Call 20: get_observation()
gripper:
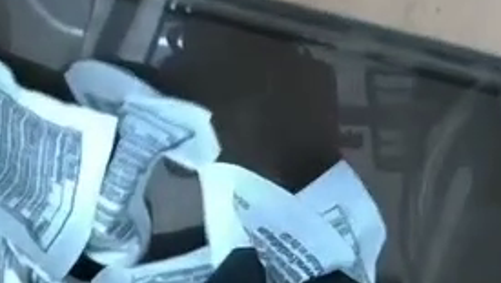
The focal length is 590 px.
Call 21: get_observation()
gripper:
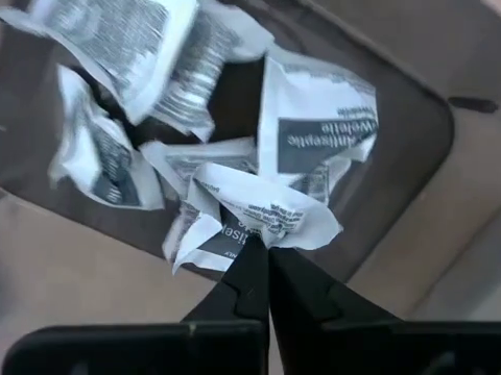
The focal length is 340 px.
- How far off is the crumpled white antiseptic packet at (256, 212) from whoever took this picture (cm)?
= 10.6
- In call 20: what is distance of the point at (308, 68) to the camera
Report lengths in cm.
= 14.7
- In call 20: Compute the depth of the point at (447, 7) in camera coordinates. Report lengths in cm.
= 14.4
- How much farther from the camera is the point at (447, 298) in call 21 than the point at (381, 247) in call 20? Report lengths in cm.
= 2.9
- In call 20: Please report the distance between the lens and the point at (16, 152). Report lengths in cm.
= 13.5
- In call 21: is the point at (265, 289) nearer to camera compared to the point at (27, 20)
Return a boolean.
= true
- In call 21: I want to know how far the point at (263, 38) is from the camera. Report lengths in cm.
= 11.4
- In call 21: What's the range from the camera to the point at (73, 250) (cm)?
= 14.6
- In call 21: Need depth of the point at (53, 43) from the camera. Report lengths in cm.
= 11.4
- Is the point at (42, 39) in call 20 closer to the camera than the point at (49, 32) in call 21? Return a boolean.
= false
